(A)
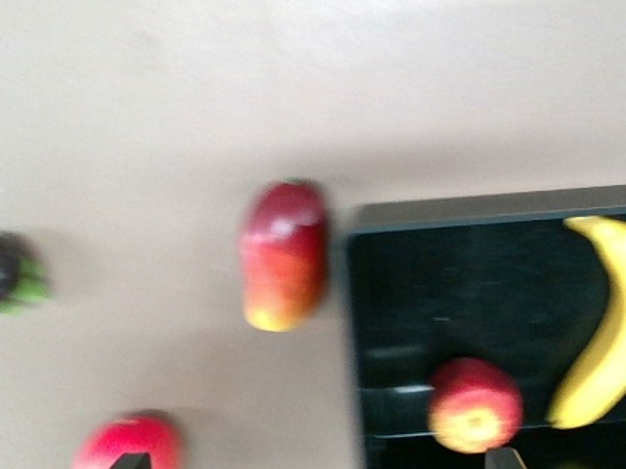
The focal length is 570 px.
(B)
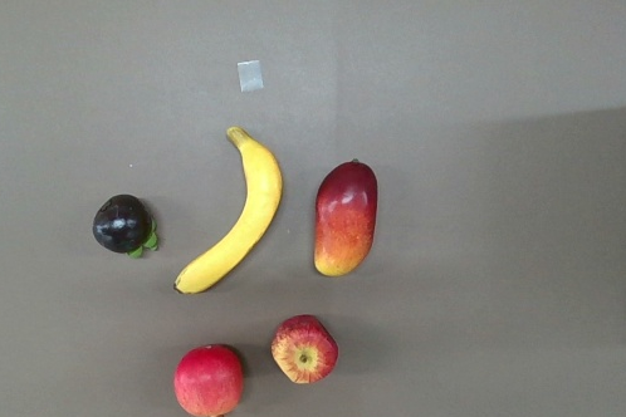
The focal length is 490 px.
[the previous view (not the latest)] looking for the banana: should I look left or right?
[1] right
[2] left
1
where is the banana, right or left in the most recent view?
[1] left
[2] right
1
